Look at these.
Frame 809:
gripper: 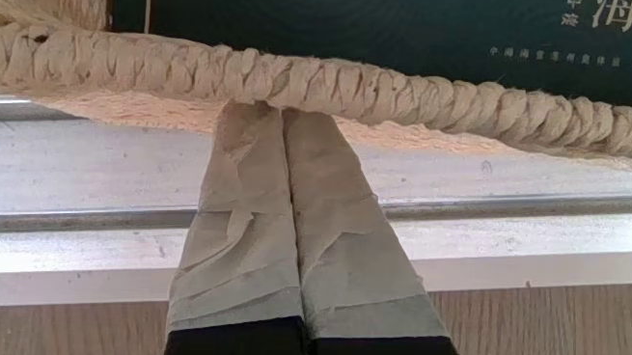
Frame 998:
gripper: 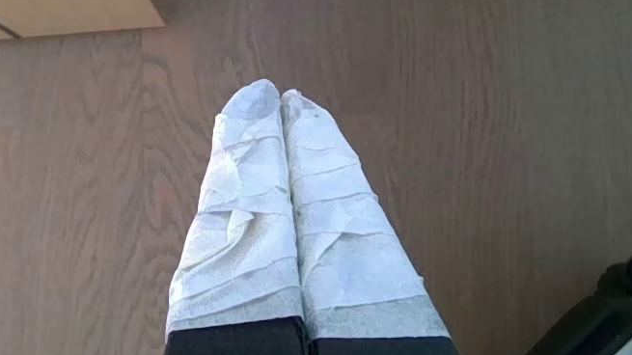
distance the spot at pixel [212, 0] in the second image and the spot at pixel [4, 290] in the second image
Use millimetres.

374 mm.

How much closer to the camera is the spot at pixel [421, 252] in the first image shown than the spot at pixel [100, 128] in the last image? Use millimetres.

392 mm.

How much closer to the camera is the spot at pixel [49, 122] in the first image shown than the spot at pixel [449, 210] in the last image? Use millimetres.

461 mm.

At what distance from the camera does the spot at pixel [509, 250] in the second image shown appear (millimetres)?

672 mm.

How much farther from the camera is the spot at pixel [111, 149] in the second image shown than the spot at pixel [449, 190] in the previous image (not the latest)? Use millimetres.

395 mm.

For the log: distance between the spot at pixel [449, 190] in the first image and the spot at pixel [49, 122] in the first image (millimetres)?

143 mm.

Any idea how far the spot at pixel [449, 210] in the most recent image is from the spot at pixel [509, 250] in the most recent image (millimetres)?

71 mm.

